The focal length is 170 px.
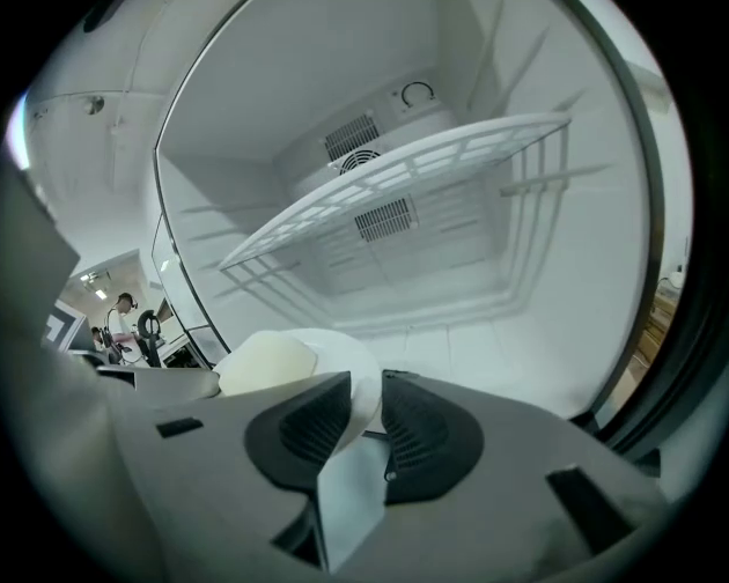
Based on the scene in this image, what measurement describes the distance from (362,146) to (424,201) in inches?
4.99

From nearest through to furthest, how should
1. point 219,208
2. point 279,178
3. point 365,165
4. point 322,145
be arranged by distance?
point 365,165, point 219,208, point 322,145, point 279,178

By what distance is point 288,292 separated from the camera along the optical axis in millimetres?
288

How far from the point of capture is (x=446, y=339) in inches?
8.99

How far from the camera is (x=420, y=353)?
8.97 inches

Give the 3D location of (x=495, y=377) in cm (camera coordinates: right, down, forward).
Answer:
(14.4, 9.6, 15.5)

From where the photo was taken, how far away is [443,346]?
0.221 m

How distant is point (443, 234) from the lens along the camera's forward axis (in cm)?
24.1

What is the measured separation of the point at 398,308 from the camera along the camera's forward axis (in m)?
0.318

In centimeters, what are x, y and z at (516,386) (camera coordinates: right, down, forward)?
(15.6, 10.0, 13.3)

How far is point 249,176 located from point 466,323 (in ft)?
1.403

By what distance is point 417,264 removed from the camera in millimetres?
274

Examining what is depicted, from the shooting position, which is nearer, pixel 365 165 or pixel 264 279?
pixel 365 165

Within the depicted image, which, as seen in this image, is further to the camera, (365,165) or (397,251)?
(397,251)

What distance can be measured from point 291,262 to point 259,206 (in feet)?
0.368

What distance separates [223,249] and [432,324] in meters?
0.327

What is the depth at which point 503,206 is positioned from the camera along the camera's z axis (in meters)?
0.173

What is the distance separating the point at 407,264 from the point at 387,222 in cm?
7.5

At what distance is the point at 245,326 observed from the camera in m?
0.213

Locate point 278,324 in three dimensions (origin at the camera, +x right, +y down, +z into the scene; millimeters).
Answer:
(-137, 53, 260)

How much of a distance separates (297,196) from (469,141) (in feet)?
0.964

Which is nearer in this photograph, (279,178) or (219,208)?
(219,208)

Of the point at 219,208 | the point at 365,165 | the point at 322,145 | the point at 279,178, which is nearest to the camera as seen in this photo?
the point at 365,165
